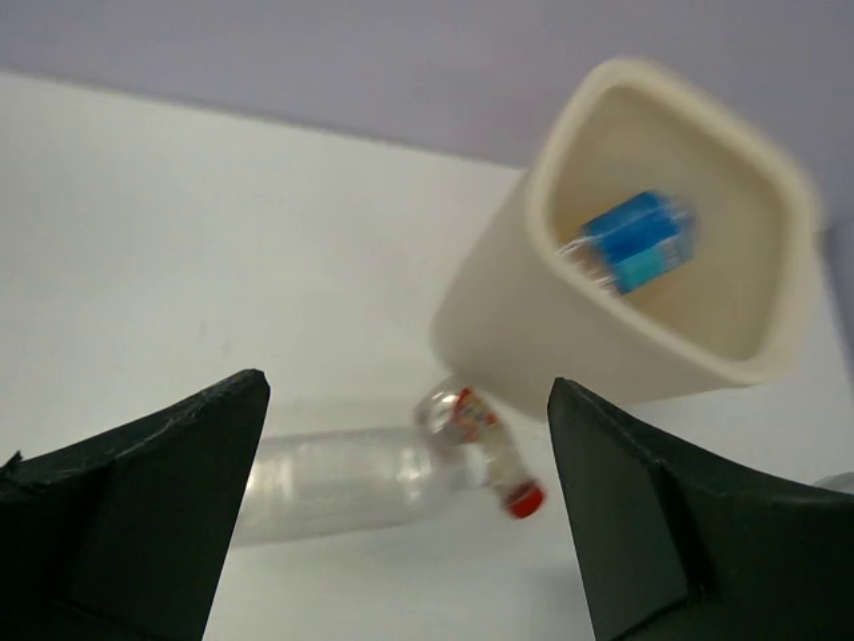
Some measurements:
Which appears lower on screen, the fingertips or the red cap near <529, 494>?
The red cap near <529, 494>.
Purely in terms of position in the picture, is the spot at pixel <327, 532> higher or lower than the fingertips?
Lower.
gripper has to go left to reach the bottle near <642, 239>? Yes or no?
No.
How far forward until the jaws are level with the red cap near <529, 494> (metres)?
Roughly 0.107 m.
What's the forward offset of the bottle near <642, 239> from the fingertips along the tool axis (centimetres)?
Roughly 24.1 cm.
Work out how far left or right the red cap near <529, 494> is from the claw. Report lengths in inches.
4.0 in to the right.
